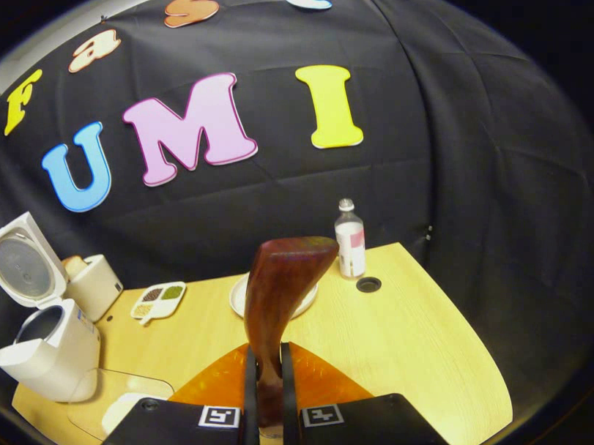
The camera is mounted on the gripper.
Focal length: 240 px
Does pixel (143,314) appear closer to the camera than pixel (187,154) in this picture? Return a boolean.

true

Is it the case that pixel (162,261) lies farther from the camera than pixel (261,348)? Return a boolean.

true

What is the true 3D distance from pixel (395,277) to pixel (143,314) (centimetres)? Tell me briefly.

Estimated: 63 cm.

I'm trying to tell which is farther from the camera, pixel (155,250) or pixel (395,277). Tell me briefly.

The more distant is pixel (155,250).

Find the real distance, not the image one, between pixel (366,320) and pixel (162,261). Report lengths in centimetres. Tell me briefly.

About 66 cm, straight-line.

